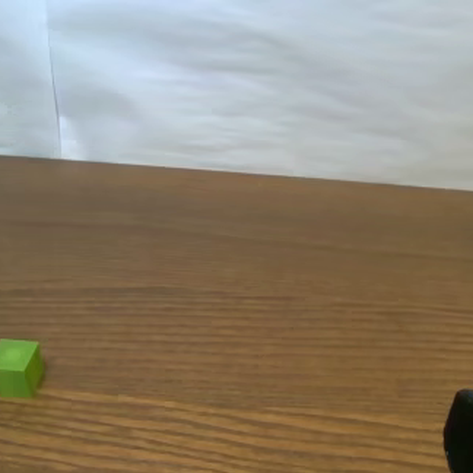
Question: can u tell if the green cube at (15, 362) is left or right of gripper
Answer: left

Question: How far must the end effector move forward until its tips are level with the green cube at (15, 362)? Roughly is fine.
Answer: roughly 16 centimetres

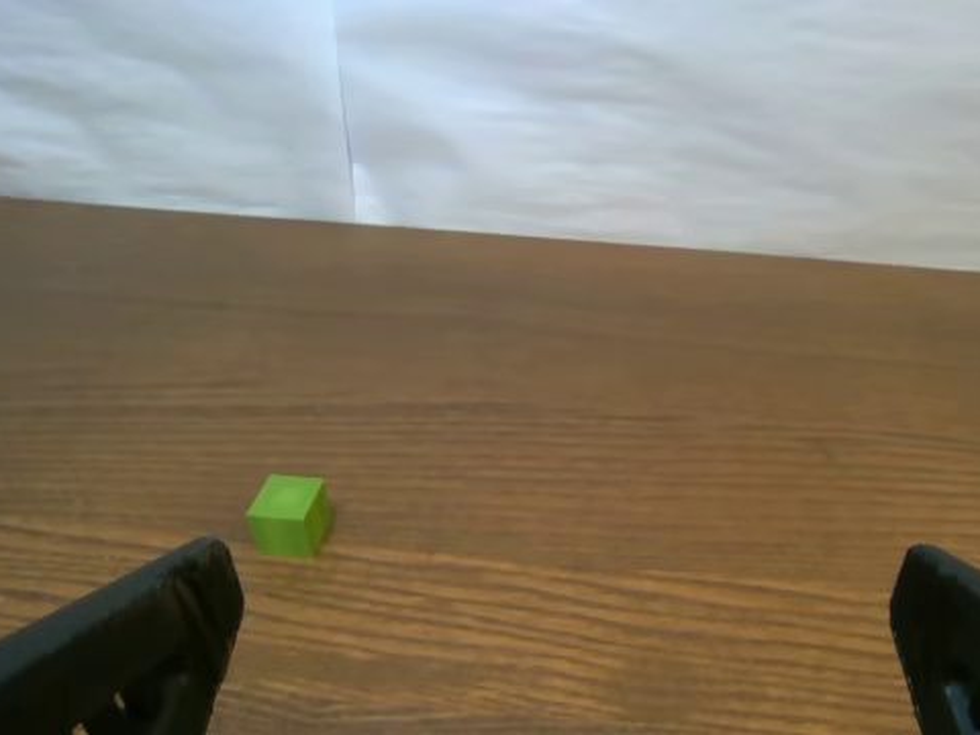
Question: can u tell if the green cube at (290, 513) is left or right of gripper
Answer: left

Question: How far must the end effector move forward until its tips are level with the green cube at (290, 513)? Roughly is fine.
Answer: roughly 16 centimetres

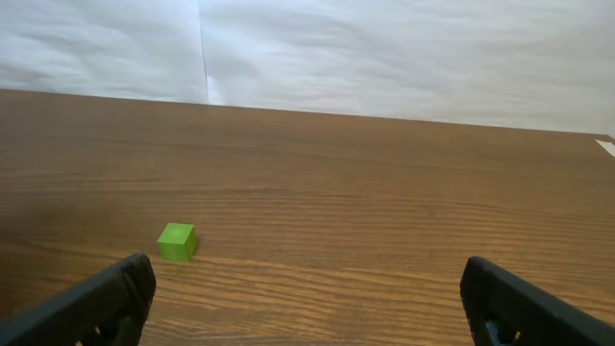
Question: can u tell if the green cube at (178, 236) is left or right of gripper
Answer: left

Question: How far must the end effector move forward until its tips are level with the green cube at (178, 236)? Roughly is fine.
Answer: roughly 17 centimetres

